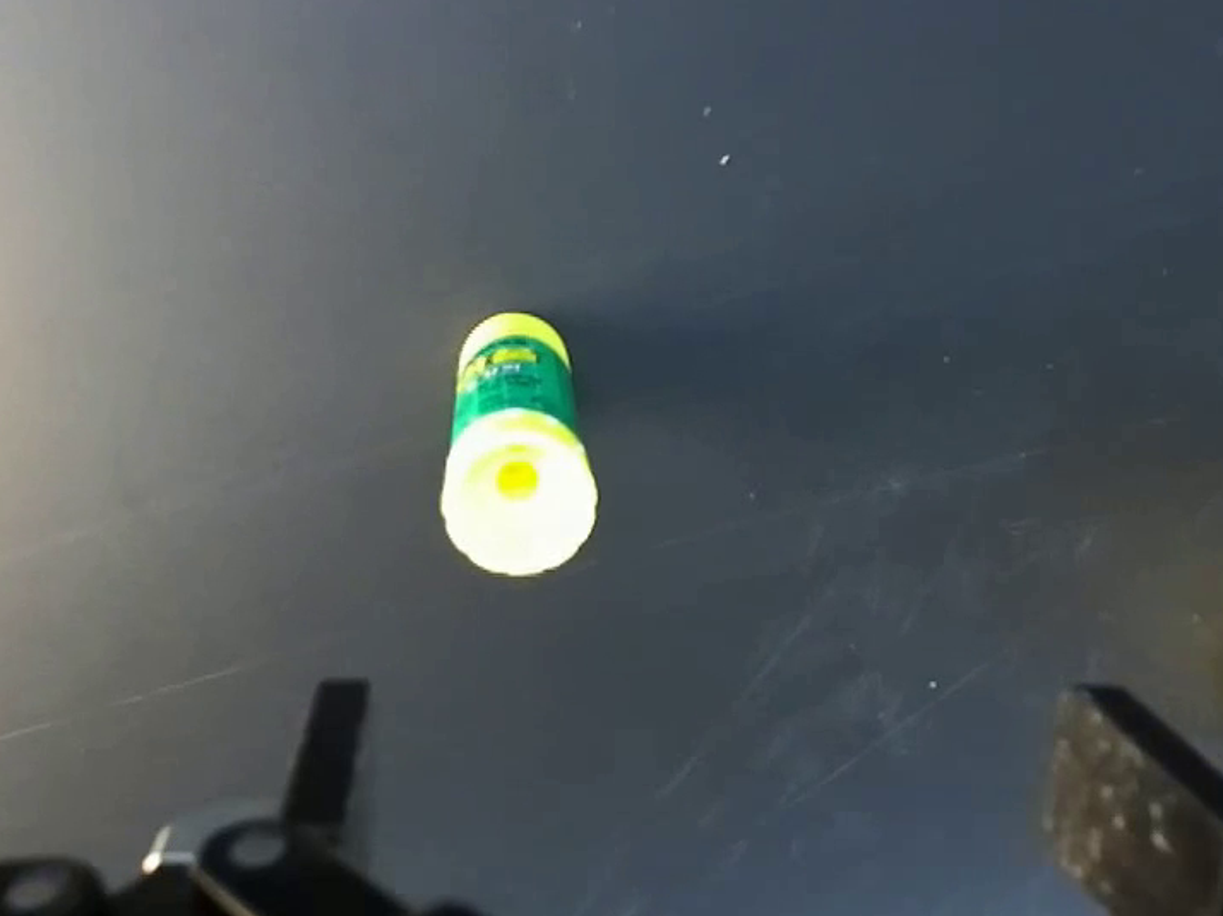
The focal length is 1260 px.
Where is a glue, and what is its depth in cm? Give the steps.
Position in the image: (519, 495)
Edges: (451, 445), (583, 445)
Apparent size = 583 - 451 = 132 px
True size ≈ 2.9 cm
Depth = focal length × true size / apparent size = 1260 × 2.9 / 132 = 27.7 cm
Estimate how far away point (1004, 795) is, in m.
0.414
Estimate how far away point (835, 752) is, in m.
0.408
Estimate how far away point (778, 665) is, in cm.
39.5
